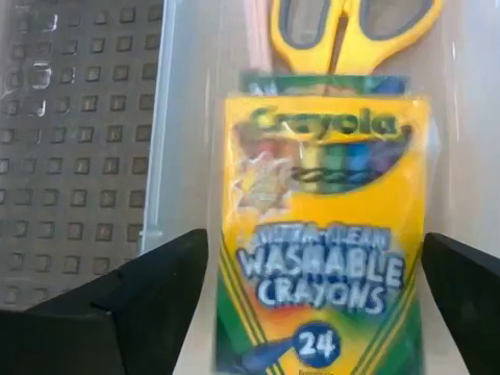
<question>Would the jaws have to travel up or down in the wrist-cam image to be aimed directly at the yellow-handled scissors?</question>
<answer>Up</answer>
<question>The gripper needs to line up with the yellow-handled scissors; what side-to-side move does that take? (in millimeters)</question>
<answer>Right: 27 millimetres</answer>
<question>What's the along-axis gap between the gripper tips and the yellow-handled scissors? (in millimeters)</question>
<answer>Roughly 70 millimetres</answer>
